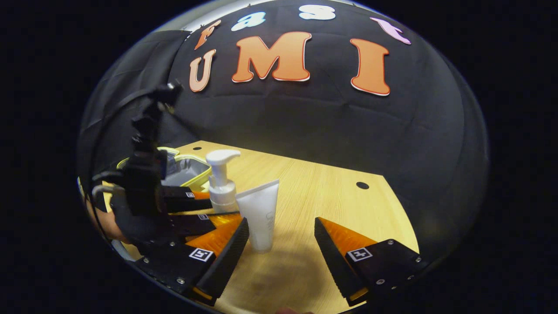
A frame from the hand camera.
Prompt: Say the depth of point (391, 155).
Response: 45.7 centimeters

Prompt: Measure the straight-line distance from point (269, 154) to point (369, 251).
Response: 64.3 centimeters

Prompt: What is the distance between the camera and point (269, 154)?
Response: 68.4 centimeters

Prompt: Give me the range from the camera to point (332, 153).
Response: 56.9 centimeters

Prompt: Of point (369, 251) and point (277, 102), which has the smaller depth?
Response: point (369, 251)

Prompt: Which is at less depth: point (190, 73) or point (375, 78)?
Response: point (375, 78)

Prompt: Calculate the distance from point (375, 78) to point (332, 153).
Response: 40.7 centimeters

